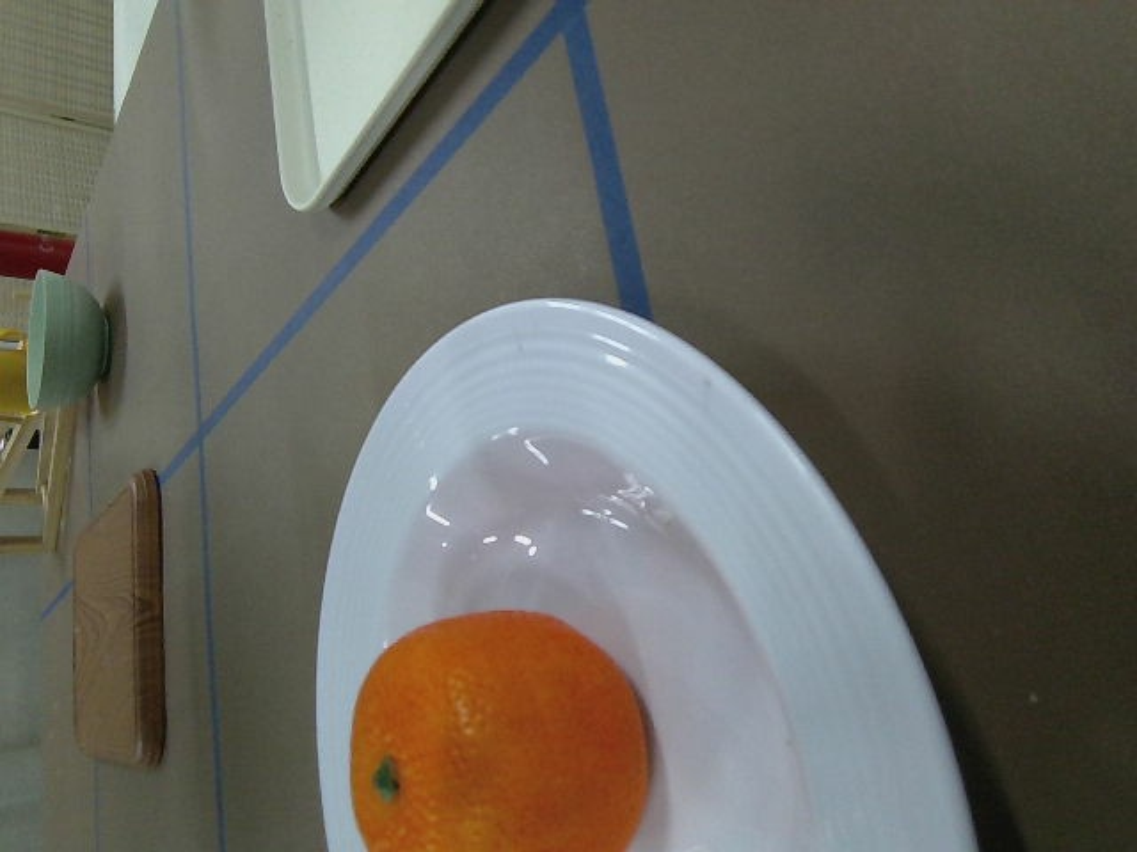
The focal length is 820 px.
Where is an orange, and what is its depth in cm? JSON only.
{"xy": [500, 741], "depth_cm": 17.6}
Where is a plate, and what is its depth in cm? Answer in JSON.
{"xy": [565, 465], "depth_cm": 19.6}
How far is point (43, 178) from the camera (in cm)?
176.7
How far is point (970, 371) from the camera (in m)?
0.146
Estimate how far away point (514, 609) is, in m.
0.225
